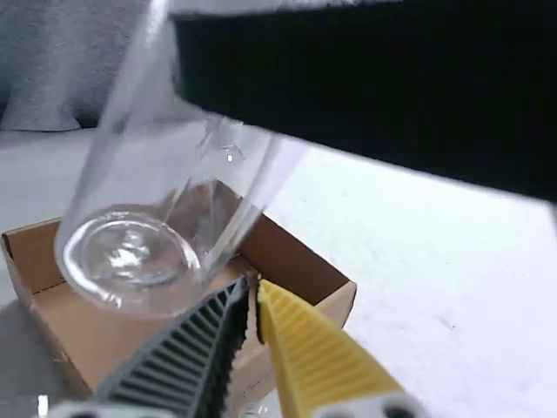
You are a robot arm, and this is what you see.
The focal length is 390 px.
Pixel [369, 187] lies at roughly 485mm from the camera.
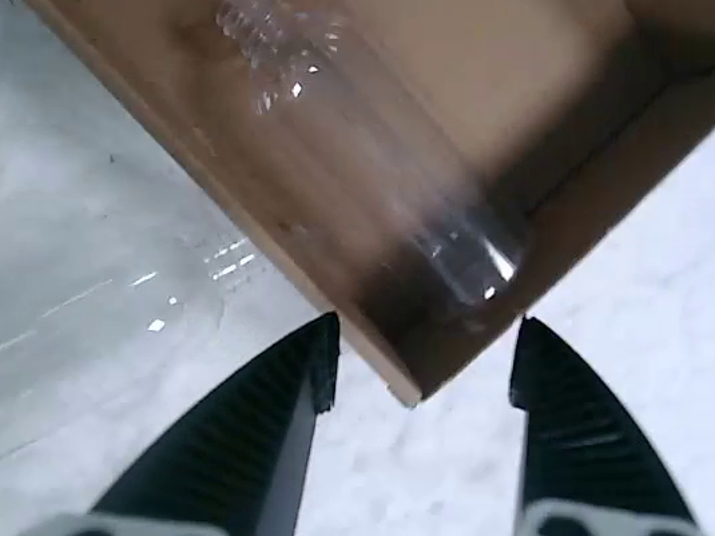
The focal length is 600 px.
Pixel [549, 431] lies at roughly 97mm from the camera.
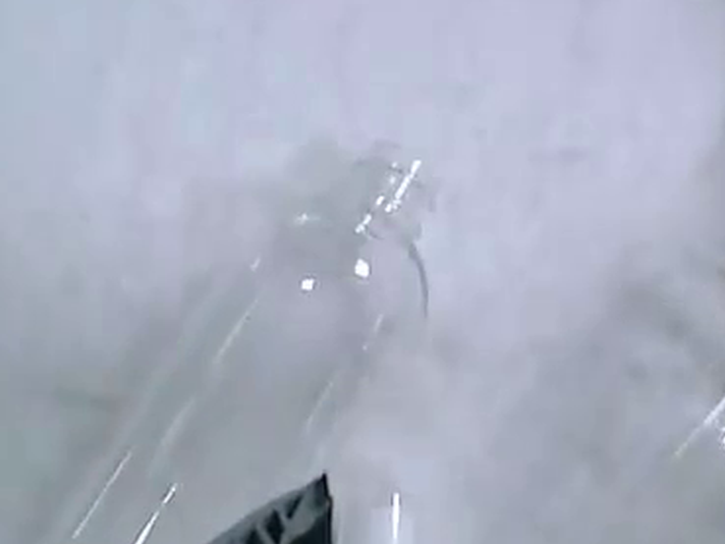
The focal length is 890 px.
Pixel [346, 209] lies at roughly 215mm from the camera.
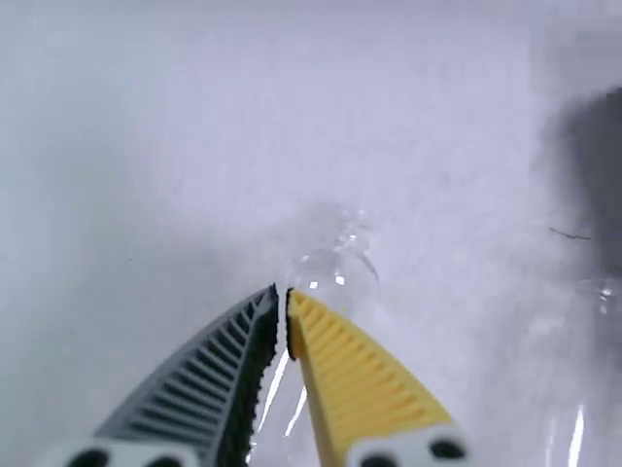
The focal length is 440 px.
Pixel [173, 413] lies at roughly 84mm from the camera.
